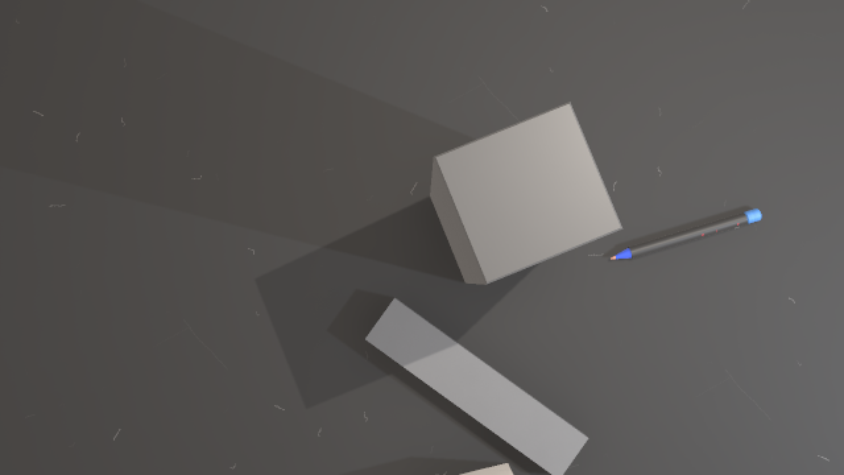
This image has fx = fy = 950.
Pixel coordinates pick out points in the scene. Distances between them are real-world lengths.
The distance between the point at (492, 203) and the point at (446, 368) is 7.5 in.
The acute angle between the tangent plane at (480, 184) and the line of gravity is 90 degrees.
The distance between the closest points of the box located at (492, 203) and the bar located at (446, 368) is 1.3 in.
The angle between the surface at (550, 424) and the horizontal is 1 degree.
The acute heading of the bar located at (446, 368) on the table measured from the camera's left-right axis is 36 degrees.
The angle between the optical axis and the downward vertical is 3 degrees.
